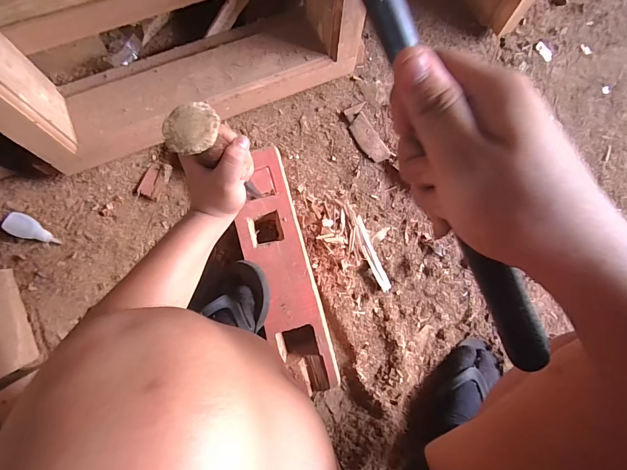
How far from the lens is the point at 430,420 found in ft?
2.030

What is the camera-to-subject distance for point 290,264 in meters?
0.554

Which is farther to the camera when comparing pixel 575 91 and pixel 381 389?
pixel 575 91

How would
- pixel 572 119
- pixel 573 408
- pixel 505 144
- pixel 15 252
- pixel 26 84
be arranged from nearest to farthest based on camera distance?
pixel 505 144 → pixel 573 408 → pixel 26 84 → pixel 15 252 → pixel 572 119

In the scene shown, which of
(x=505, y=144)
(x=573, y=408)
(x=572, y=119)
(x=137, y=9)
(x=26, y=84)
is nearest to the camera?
(x=505, y=144)

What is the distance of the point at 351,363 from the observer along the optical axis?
608 millimetres

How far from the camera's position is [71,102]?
496 millimetres

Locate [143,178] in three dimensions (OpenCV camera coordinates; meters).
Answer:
(-0.278, -0.092, 0.558)

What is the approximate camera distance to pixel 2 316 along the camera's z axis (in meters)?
0.480

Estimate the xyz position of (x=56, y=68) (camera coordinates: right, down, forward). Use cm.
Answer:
(-38.4, -24.8, 50.9)

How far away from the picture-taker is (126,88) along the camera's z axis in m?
0.507

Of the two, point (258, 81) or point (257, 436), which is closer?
point (257, 436)

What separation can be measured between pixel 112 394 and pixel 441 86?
0.603 feet

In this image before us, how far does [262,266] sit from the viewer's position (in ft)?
1.814

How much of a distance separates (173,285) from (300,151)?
0.340 metres

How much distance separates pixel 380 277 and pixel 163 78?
1.566 ft

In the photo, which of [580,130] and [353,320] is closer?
[353,320]

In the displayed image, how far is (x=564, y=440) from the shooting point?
25.7cm

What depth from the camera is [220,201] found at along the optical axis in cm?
35.5

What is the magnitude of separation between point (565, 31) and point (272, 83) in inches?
23.57

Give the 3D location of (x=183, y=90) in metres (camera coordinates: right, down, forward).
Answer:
(-0.193, -0.217, 0.509)

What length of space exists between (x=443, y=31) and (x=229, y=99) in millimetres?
417

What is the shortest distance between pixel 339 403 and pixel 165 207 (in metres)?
0.462
